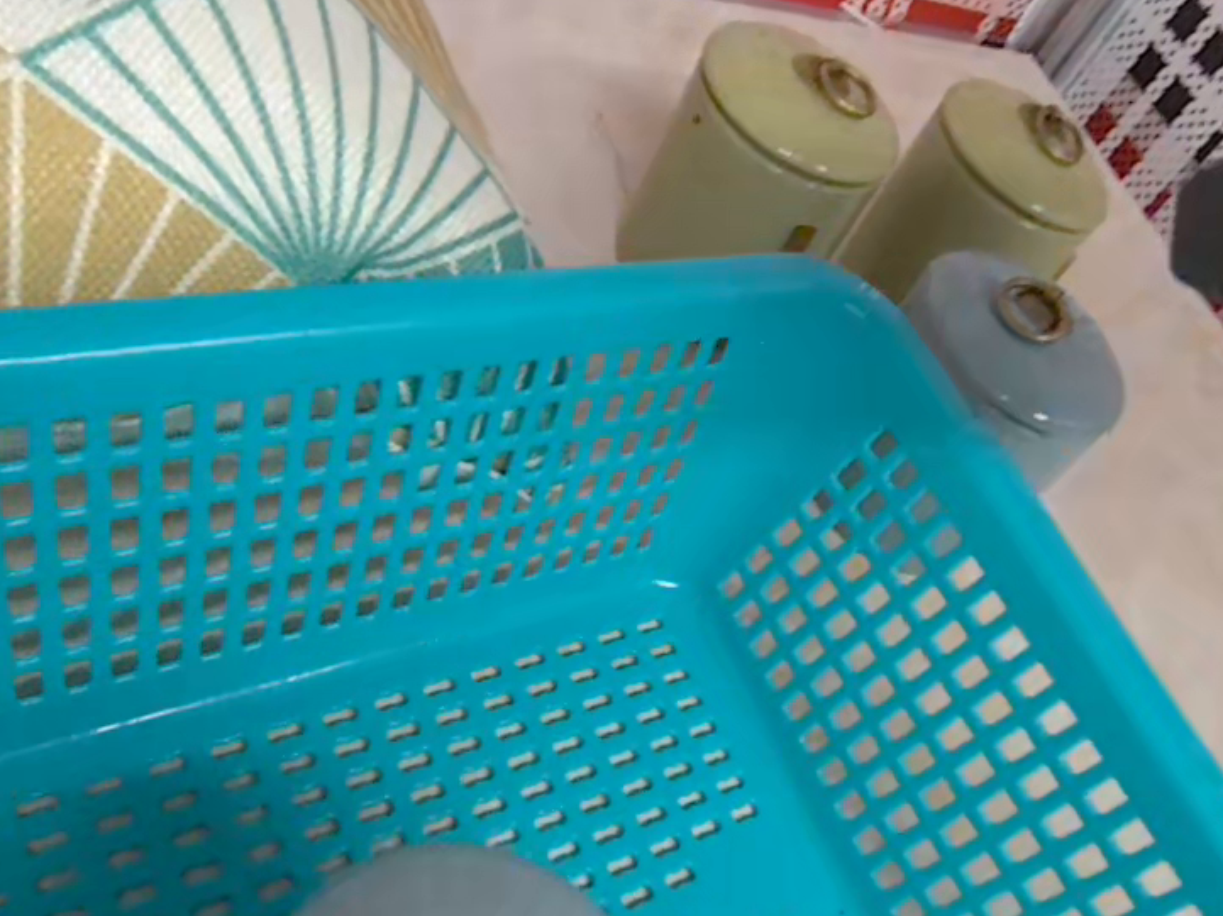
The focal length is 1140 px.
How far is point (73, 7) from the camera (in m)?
0.21
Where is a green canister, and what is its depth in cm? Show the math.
Pixel: (774, 154)
Edge pixels: (670, 129), (856, 217)
Span in the image = sqrt((856 - 670)**2 + (217 - 129)**2) = 206 px
Real span ~ 7.4 cm
Depth = focal length * real span / span in the image = 1140 * 7.4 / 206 = 41.0 cm
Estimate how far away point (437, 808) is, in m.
0.31
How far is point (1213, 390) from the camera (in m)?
0.60
